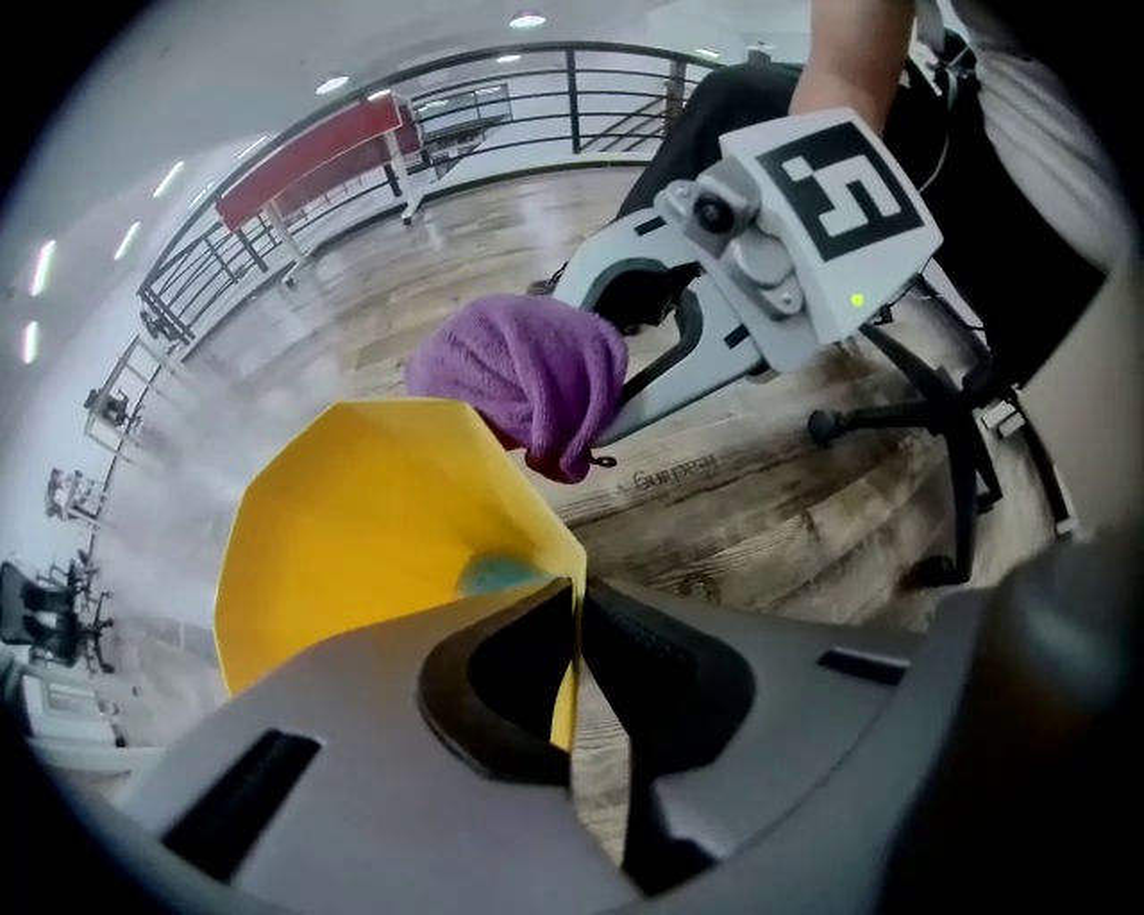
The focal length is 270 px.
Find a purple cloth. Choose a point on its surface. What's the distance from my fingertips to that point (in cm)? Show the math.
Where the fingertips would meet: pixel (591, 572), depth ≈ 11.0 cm
Purple cloth: pixel (542, 367), depth ≈ 9.8 cm
Ahead = object depth - fingertip depth = 9.8 - 11.0 = -1.2 cm
Right of the fingertips ≈ -1.9 cm
Down from the fingertips ≈ -8.4 cm
Distance = sqrt(ahead^2 + right^2 + down^2) = sqrt((-1.2)^2 + (-1.9)^2 + (-8.4)^2) = 8.7 cm
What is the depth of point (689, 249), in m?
0.105
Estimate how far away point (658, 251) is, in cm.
10.9
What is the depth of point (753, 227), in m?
0.082
